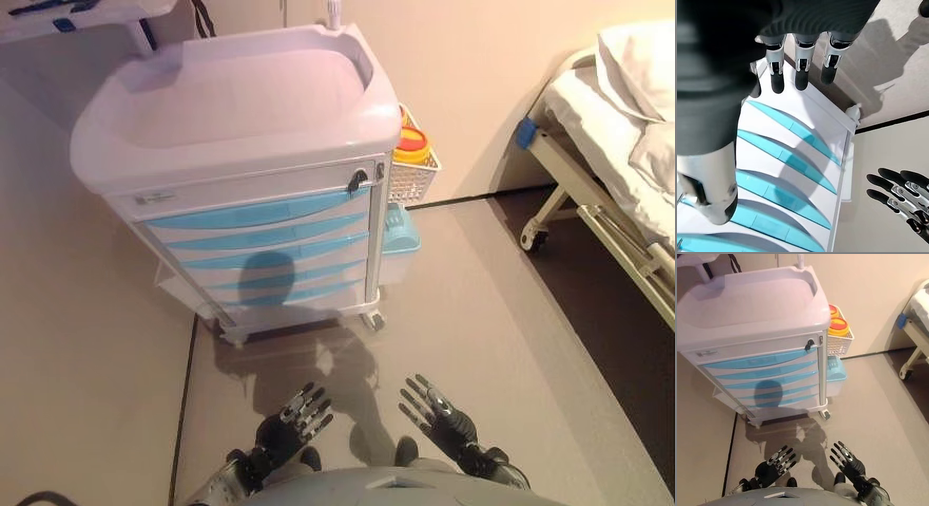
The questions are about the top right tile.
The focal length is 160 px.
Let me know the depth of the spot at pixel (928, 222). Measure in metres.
0.201 m
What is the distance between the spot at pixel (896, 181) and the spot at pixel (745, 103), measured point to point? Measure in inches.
16.8 in
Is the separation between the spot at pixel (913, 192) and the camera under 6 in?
no
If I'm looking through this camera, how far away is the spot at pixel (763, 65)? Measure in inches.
22.4 in
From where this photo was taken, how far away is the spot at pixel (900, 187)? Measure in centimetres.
21.6 cm
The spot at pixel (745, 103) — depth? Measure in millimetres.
491 mm
